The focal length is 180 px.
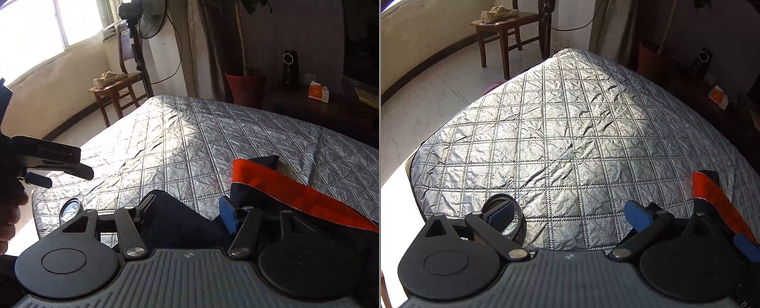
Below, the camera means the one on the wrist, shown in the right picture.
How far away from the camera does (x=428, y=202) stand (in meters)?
0.24

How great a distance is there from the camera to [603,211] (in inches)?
10.47

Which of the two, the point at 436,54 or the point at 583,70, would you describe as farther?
the point at 436,54

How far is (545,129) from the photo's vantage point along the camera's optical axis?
34.4 centimetres

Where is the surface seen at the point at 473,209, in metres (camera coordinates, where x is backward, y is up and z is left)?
(-0.247, -0.078, 0.154)

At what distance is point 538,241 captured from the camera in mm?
234

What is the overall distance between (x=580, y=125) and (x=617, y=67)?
1.003 ft

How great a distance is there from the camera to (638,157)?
32.6 cm

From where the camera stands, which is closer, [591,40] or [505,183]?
[505,183]

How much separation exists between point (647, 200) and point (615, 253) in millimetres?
252

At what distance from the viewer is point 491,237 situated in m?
0.07

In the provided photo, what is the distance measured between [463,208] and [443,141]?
166 mm

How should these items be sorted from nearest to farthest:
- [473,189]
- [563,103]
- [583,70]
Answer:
[473,189] → [563,103] → [583,70]

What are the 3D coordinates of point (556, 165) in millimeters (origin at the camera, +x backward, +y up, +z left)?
(-302, -7, 21)

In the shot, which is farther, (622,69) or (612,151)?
(622,69)

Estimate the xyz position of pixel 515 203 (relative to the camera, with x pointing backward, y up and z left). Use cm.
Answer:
(-25.4, -6.4, 8.1)

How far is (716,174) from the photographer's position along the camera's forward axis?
0.30 m

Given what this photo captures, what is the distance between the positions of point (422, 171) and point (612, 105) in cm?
44.6

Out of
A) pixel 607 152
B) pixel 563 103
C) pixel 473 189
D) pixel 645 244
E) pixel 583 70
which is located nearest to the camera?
pixel 645 244

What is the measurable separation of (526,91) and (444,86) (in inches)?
47.15

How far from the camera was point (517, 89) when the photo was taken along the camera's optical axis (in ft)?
1.33

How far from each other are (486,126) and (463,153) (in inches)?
3.04

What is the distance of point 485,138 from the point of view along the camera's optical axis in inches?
12.62
